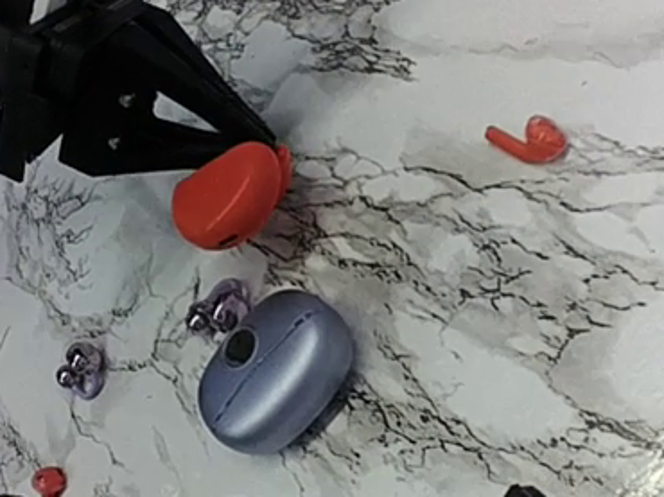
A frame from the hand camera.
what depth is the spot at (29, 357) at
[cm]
33 cm
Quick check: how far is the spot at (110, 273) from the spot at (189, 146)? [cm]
11 cm
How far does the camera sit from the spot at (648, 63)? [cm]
21 cm
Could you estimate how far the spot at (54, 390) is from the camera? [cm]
31 cm
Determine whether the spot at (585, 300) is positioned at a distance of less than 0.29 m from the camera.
Yep
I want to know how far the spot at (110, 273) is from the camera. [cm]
32 cm
